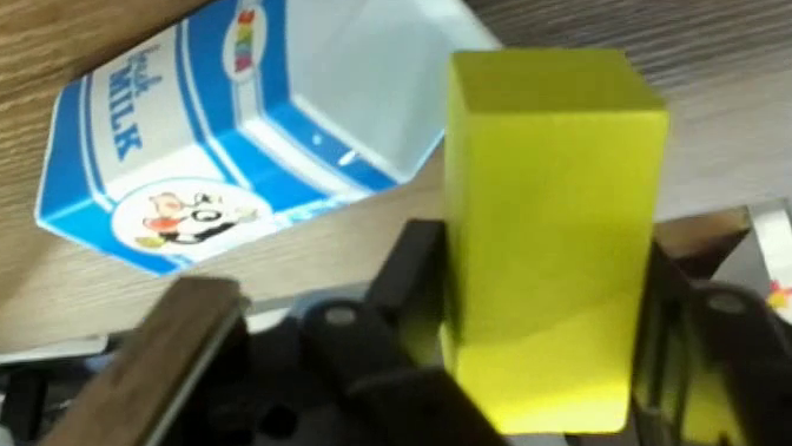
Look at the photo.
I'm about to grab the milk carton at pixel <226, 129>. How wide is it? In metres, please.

0.052m

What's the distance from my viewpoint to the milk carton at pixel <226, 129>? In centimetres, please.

16.7cm

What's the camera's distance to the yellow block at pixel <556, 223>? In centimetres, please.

13.5cm

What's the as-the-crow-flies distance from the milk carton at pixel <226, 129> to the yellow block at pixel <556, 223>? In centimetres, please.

6.7cm

